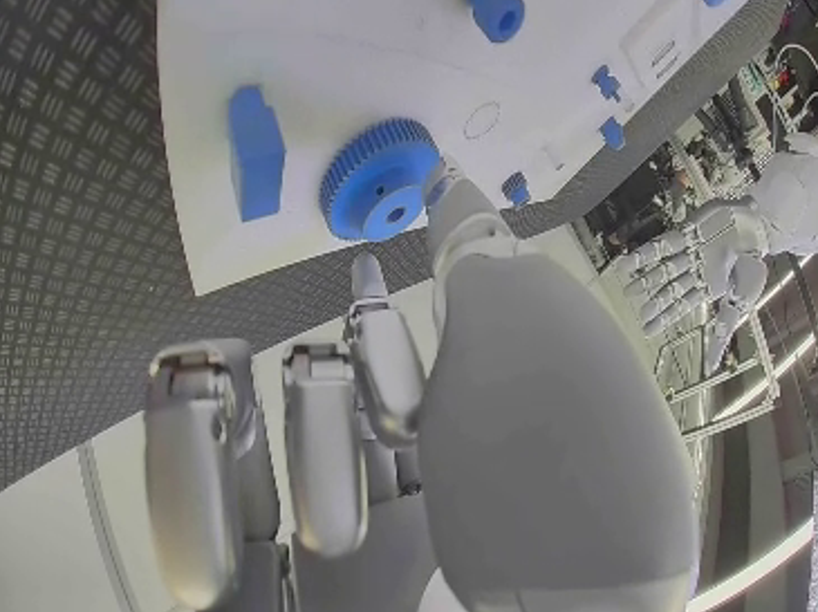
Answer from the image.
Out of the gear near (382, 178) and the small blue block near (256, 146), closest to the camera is the small blue block.
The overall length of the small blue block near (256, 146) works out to 1.3 inches.
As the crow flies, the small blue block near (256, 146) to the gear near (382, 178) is 2.5 inches.
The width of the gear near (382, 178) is 2.2 inches.
